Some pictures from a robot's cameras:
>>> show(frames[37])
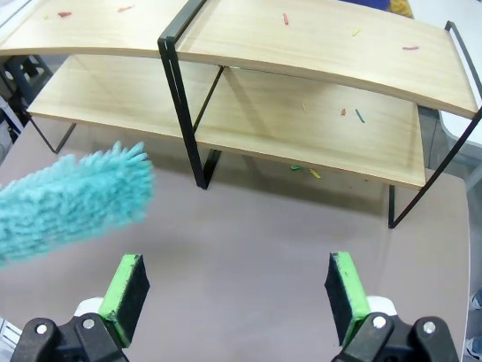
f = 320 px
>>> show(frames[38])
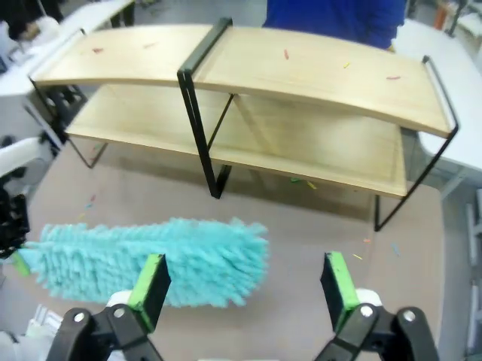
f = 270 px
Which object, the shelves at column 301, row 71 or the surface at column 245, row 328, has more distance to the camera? The surface at column 245, row 328
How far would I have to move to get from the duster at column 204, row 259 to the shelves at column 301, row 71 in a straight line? About 0.298m
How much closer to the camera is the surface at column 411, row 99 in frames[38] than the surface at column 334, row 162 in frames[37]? 0.153m
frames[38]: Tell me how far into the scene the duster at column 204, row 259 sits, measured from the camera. About 0.262m
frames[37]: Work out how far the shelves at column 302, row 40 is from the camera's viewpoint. About 0.376m
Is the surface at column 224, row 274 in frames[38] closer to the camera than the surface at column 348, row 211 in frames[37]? Yep
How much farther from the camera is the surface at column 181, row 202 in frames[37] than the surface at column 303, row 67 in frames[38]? 0.265m
